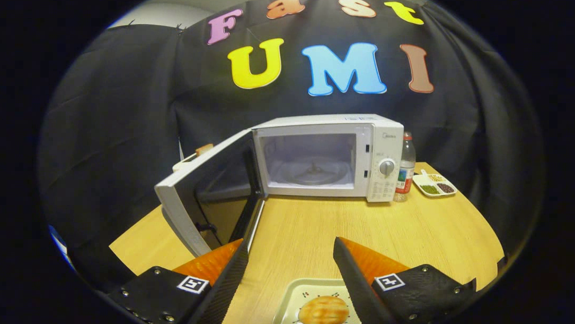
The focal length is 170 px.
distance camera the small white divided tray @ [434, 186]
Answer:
Close to 16.7 inches.
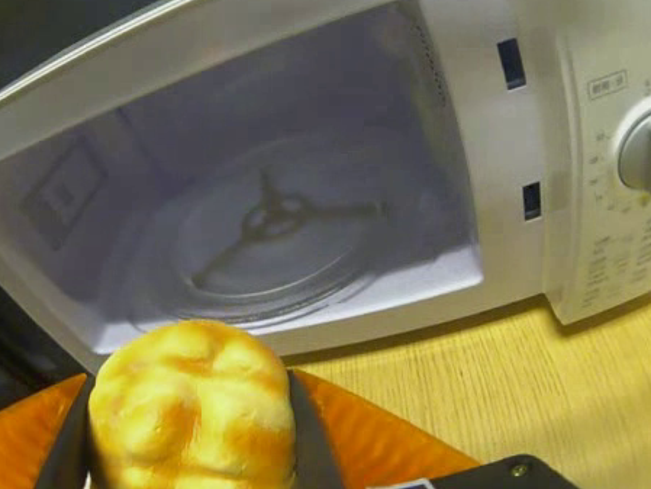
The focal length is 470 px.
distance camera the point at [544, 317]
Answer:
Close to 10.2 inches.
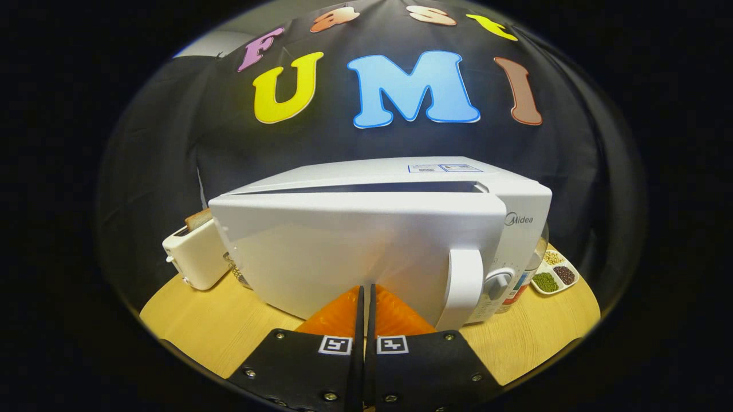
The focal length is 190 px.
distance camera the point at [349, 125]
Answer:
Close to 19.4 inches.
